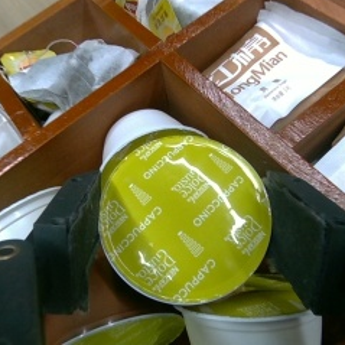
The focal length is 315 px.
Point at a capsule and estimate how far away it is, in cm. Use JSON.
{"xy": [184, 218], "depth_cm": 8.4}
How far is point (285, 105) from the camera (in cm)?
12.7
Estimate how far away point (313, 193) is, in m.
0.08
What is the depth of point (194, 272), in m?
0.09
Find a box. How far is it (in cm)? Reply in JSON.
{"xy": [209, 91], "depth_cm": 11.9}
